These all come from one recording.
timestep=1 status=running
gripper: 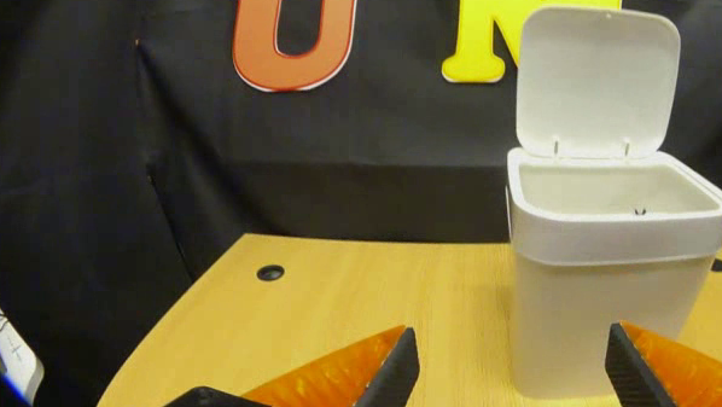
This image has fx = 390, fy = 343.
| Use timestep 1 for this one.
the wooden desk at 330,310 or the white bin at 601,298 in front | the white bin |
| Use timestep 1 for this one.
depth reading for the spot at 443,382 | 39.1 cm |
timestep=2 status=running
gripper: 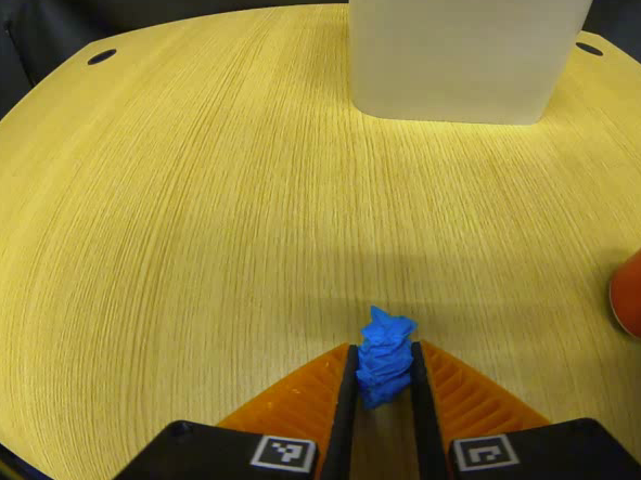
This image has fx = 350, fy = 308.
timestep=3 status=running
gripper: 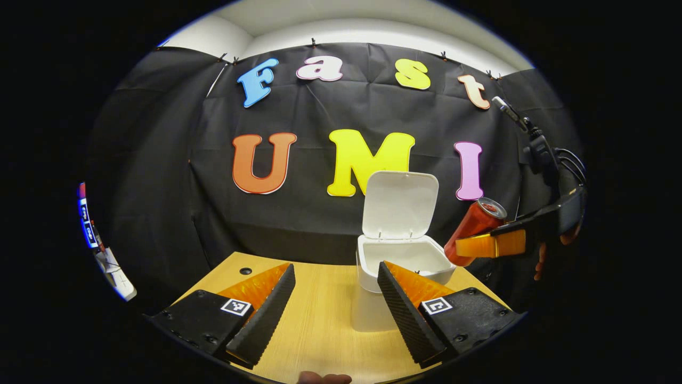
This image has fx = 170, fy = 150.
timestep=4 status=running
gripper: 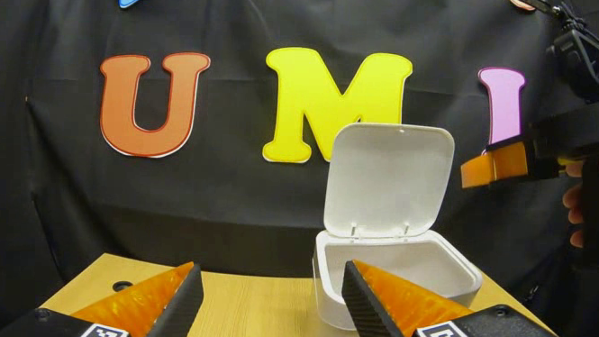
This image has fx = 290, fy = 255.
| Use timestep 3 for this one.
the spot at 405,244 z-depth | 38.5 cm |
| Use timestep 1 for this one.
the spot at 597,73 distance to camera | 32.1 cm |
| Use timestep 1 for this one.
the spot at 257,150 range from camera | 75.1 cm |
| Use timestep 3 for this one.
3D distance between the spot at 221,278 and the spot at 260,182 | 44.8 cm |
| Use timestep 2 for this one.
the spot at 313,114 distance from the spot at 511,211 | 16.6 cm |
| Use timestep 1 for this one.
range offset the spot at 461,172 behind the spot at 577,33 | 35.5 cm |
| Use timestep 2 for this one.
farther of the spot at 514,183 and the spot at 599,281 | the spot at 514,183 |
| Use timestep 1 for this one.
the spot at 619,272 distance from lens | 23.0 cm |
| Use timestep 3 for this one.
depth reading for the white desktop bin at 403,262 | 39.5 cm |
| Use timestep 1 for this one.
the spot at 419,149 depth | 66.8 cm |
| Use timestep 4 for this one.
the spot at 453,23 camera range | 60.0 cm |
